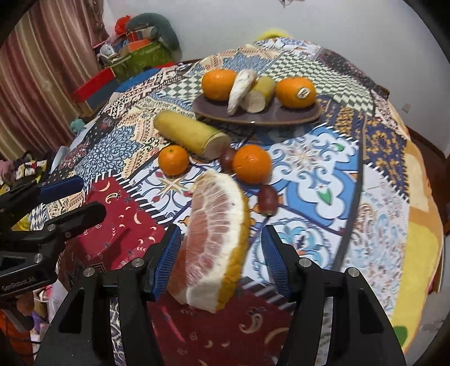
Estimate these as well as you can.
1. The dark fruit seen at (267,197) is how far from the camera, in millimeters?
Roughly 134 millimeters.
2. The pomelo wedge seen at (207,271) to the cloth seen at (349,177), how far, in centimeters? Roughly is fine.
Estimated: 16 centimeters.
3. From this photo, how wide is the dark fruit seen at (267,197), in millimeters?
It measures about 16 millimeters.
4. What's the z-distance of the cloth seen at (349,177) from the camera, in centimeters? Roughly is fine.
Its depth is about 14 centimeters.
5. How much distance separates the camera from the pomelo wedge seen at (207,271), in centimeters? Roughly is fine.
10 centimeters.
